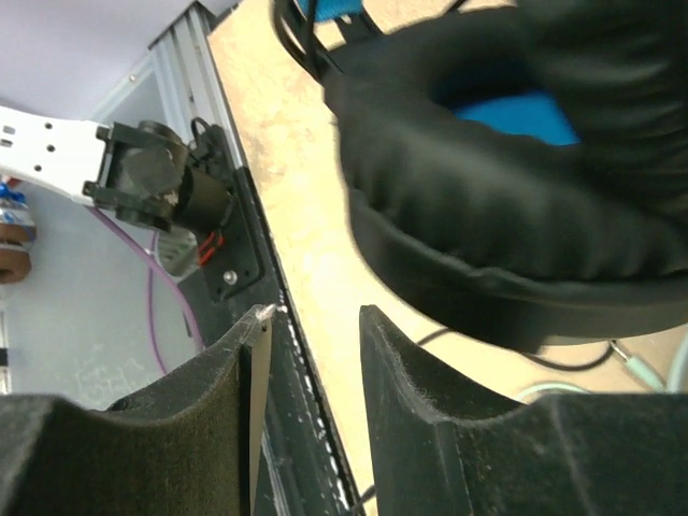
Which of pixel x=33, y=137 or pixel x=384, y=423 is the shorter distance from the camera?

pixel x=384, y=423

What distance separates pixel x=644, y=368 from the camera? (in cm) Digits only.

29.8

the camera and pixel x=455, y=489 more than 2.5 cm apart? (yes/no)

yes

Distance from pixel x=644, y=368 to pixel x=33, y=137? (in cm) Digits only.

46.2

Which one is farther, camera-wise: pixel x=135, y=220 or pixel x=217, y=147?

pixel x=217, y=147

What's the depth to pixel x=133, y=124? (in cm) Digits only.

62.3

